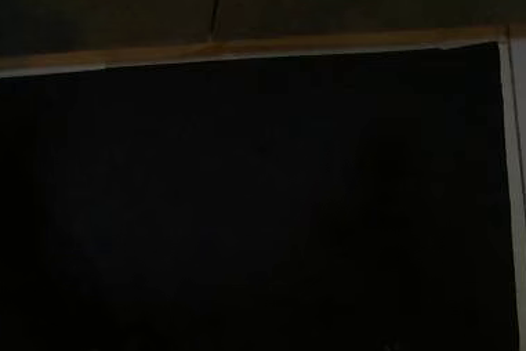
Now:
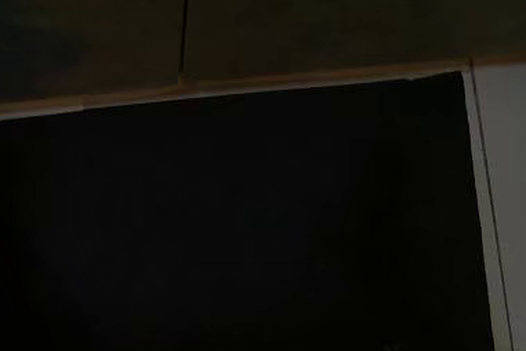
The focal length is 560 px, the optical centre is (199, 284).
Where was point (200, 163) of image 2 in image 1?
[224, 129]
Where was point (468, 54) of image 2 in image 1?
[505, 24]
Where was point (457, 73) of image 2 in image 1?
[494, 44]
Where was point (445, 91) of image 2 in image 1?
[479, 64]
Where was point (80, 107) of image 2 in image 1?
[102, 65]
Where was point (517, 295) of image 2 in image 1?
out of view
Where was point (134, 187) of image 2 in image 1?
[155, 151]
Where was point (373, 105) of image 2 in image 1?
[404, 75]
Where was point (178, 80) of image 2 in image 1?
[206, 39]
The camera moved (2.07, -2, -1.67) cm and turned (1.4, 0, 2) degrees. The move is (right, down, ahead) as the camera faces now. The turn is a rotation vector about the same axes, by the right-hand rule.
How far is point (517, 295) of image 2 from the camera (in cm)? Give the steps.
Same point in image 1: out of view, so can't triangulate
Estimated depth: about 67.4 cm
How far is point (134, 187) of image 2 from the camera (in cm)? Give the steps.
Same point in image 1: (155, 151)
Lens distortion: small
With the camera's turn undone = (155, 151) rotated by (-1.4, 0, -2) degrees = (151, 167)
Disparity in y = 167 - 187 = -20 px
Pixels from centre = 167 - 284 = -117 px
Depth = (focal length * move down - pixels from centre * move ahead) / disparity = (560 * (-2) - (-117) * (-1.67)) / (-20) = (-1120 - 195.39) / (-20) = -1315.39 / (-20) = 65.8 cm
